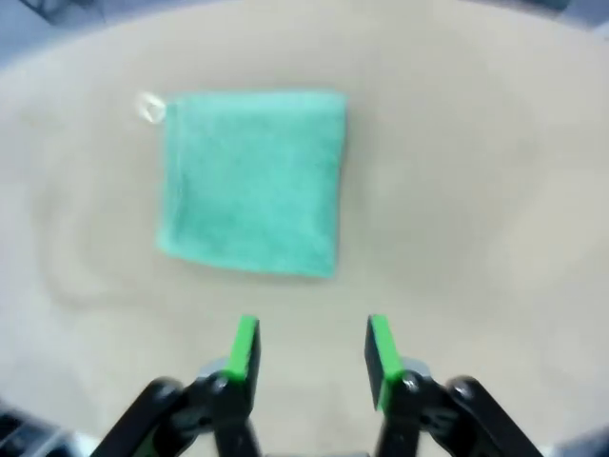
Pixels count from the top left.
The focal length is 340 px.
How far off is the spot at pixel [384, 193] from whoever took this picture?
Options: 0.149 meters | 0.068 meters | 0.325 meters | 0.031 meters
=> 0.325 meters
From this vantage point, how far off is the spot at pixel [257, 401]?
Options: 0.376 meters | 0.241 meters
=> 0.376 meters
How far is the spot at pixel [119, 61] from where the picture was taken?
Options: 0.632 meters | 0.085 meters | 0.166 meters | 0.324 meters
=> 0.324 meters
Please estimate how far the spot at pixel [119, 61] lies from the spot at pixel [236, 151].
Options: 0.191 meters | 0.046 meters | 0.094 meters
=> 0.191 meters
